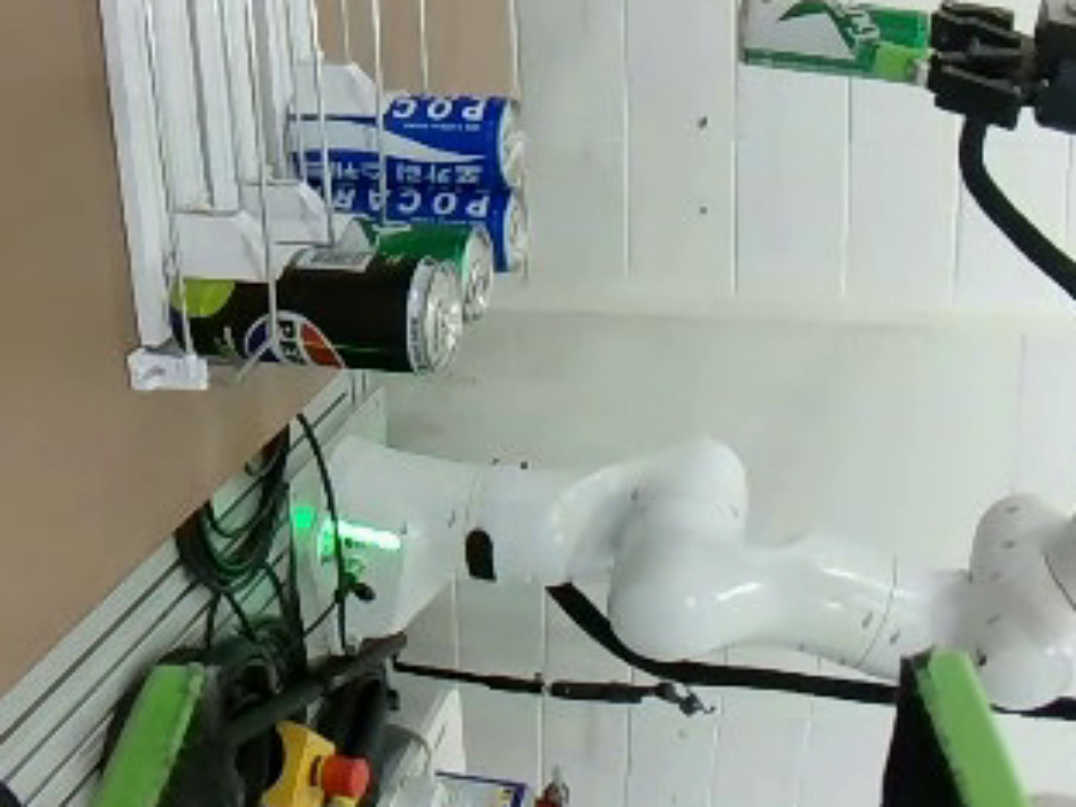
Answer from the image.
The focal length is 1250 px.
Would rotating the camera to the left push the black can at (x=360, y=312) further from the centre of view?
no
Calling sorted(objects, key=lambda o: o.y) on pixel coordinates with y pointing down, which is first, the blue can at (x=443, y=139) or the black can at (x=360, y=312)?
the blue can
